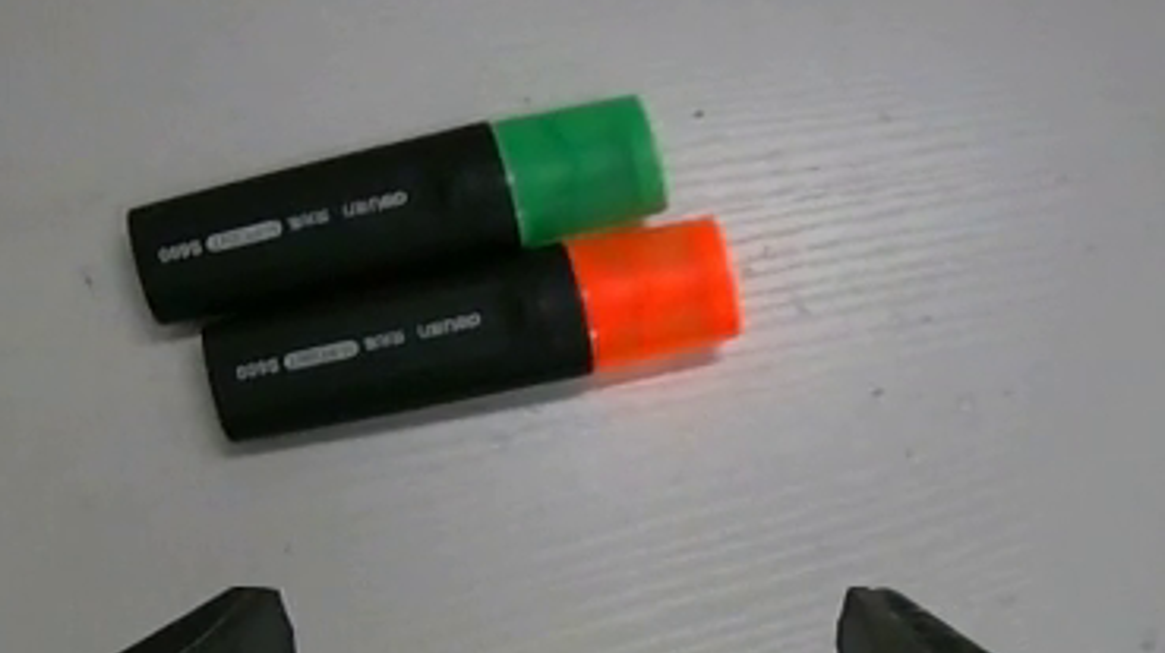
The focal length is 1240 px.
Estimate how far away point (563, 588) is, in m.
0.250
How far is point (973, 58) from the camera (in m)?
0.283
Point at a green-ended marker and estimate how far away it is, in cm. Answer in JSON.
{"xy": [531, 178], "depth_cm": 24.2}
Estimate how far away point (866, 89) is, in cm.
27.7
